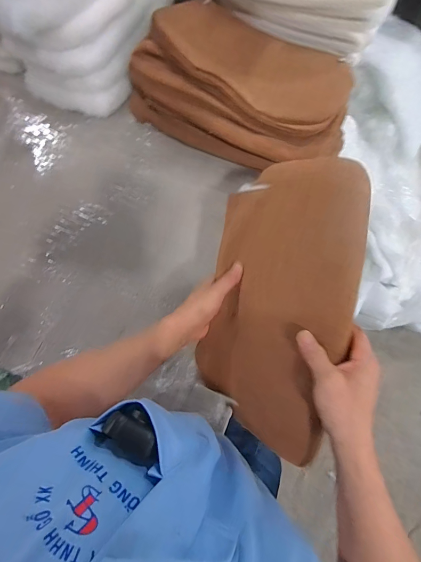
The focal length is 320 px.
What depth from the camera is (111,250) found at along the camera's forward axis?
729mm

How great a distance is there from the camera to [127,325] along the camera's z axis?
691 mm

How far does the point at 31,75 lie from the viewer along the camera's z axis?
0.753 m

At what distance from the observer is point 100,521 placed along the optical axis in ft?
0.695

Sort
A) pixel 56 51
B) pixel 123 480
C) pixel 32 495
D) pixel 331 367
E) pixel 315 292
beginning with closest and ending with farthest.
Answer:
pixel 32 495 < pixel 123 480 < pixel 331 367 < pixel 315 292 < pixel 56 51

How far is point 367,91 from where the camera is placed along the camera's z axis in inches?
43.24

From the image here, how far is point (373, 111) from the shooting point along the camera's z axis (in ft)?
3.845

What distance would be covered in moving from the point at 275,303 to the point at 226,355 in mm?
149

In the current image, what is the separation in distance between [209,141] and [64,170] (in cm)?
37.3

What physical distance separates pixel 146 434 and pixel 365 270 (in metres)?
0.959

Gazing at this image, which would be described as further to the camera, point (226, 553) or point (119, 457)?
point (119, 457)

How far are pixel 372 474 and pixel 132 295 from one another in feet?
1.728

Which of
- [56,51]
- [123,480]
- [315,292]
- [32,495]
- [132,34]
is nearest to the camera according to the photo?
[32,495]

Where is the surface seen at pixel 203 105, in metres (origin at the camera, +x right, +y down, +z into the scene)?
(-0.014, -0.368, 0.680)

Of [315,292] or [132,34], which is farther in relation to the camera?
[132,34]

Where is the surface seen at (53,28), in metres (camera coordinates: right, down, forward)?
(-0.295, -0.472, 0.606)

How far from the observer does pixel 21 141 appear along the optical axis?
2.653 feet

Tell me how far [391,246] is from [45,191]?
102.6 cm

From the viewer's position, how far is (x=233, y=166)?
765 millimetres

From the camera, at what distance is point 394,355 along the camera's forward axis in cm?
133.3

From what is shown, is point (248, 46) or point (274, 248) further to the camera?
point (248, 46)

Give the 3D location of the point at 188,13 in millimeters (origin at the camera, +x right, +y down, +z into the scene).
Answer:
(-51, -615, 744)

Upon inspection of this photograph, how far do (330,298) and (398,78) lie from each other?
1270mm
